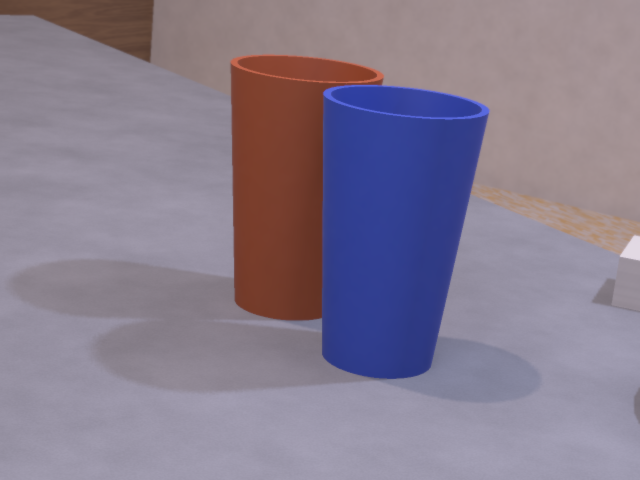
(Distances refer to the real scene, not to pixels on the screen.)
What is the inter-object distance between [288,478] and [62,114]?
573mm

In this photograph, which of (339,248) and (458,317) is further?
(458,317)

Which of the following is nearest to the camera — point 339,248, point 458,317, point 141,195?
point 339,248

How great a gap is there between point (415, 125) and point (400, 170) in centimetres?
1.8

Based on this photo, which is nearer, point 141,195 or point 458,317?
point 458,317

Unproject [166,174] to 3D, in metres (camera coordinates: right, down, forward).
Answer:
(-0.095, -0.041, 0.820)

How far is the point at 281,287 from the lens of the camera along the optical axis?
1.912 ft

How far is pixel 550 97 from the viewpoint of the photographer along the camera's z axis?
393.8 centimetres

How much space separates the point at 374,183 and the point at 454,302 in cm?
14.6

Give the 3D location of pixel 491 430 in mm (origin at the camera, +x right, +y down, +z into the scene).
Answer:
(64, 71, 495)

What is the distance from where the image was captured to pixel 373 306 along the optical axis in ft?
1.715

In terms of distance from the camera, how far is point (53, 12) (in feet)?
14.151

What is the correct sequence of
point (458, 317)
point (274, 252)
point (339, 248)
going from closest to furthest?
point (339, 248) < point (274, 252) < point (458, 317)

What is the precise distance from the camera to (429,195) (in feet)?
1.663

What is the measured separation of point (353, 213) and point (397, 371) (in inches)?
2.71

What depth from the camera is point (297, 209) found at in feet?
1.867

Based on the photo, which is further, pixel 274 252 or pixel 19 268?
pixel 19 268

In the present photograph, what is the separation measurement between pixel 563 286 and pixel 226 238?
0.581 ft

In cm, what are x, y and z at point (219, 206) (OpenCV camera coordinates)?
(-5.8, -1.9, 76.0)

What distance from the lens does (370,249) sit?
0.515 metres

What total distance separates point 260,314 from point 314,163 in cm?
7.5

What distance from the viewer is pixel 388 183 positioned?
1.652 ft

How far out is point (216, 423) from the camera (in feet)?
1.567
